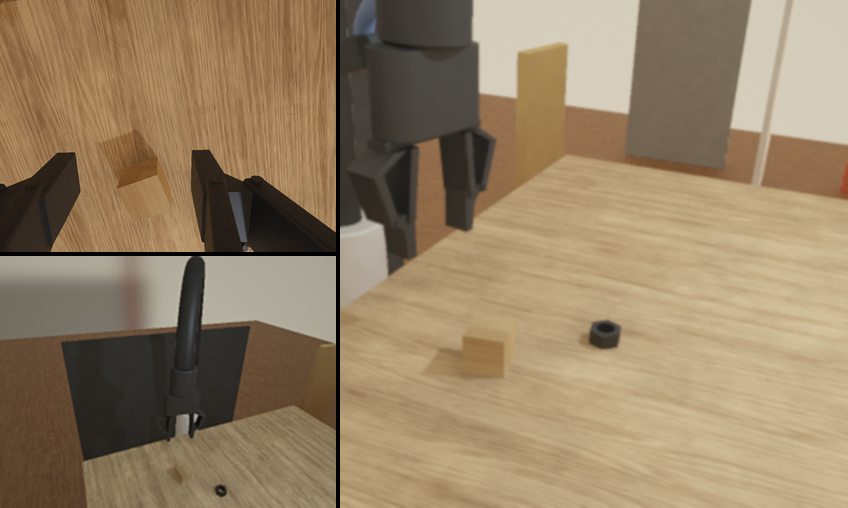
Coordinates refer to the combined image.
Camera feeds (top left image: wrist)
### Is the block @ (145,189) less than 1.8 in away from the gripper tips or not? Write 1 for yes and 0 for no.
0

